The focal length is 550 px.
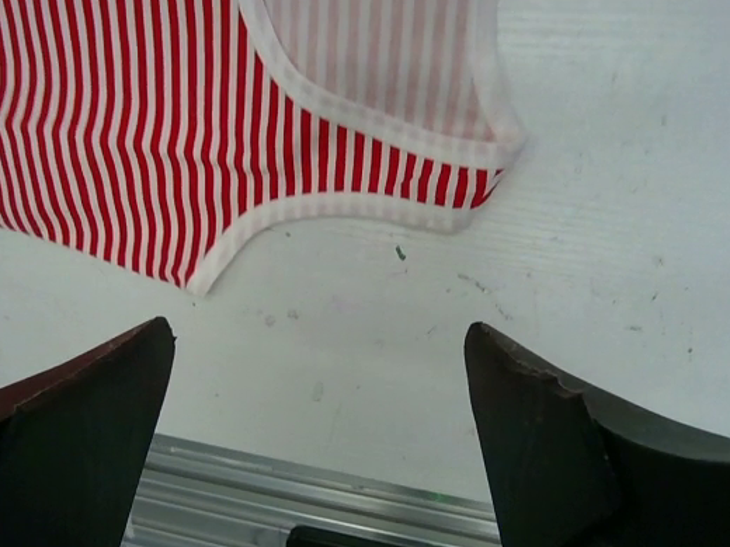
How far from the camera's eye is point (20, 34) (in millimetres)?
285

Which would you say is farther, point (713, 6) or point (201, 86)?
point (201, 86)

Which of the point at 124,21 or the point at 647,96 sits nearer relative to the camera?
the point at 647,96

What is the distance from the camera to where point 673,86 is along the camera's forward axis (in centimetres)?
24.2

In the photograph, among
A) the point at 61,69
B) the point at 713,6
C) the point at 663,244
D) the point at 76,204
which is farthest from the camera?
the point at 76,204

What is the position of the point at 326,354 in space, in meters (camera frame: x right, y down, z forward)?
(-0.023, 0.047, 0.322)

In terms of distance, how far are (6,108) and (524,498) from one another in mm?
335

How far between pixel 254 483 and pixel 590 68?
316 mm

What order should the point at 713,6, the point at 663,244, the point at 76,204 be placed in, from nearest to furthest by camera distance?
the point at 713,6 < the point at 663,244 < the point at 76,204

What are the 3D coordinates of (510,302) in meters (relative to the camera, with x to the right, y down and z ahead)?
(0.076, 0.015, 0.290)

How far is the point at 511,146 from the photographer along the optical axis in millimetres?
263

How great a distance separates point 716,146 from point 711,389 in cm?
12.4

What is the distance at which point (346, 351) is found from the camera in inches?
12.55

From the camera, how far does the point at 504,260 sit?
283mm

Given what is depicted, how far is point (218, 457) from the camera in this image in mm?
368

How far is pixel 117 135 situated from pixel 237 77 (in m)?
0.078

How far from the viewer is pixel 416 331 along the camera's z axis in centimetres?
30.6

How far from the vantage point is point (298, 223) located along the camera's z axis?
297 mm

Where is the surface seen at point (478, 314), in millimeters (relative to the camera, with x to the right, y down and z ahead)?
(60, 22, 296)

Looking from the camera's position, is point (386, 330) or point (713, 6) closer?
point (713, 6)

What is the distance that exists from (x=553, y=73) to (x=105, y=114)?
23.0 centimetres

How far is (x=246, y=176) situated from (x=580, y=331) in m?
0.193

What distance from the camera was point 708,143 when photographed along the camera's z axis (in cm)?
24.8
